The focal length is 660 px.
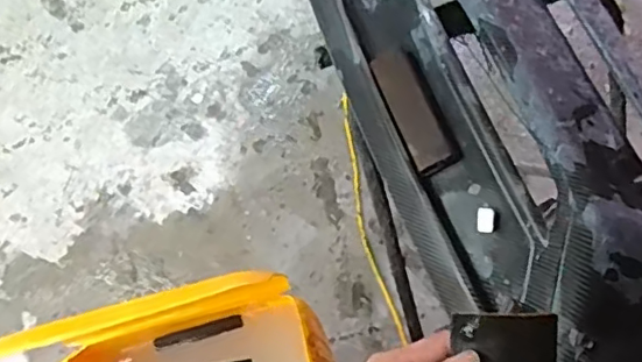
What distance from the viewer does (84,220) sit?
5.682ft

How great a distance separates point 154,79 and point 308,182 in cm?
54.6

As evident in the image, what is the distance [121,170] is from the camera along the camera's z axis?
5.817 feet

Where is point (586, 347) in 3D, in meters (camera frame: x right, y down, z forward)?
(0.254, 0.159, 0.599)

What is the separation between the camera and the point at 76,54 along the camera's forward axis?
1975mm

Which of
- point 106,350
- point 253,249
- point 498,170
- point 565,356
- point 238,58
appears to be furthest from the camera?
point 238,58

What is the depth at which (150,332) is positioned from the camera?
1063 mm

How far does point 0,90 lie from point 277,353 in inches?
52.64

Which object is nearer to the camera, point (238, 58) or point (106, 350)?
point (106, 350)

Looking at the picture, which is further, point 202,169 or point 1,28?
point 1,28

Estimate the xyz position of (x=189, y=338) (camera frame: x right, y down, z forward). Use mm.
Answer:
(-203, 248, 1062)

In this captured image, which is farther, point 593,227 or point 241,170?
point 241,170

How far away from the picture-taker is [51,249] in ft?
5.593

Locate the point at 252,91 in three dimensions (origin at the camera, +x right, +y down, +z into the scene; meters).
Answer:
(-0.178, -0.239, 1.827)

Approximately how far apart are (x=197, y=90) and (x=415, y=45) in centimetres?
117.0

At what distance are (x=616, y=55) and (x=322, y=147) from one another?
1030 mm

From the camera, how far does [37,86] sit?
6.395 ft

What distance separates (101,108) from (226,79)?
342mm

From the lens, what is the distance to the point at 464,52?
91.8cm

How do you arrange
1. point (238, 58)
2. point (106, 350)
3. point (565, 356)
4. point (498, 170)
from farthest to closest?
point (238, 58) > point (106, 350) > point (498, 170) > point (565, 356)

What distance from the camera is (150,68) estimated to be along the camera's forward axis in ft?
6.270

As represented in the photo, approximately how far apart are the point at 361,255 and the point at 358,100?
0.819 meters

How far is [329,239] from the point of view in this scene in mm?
1600
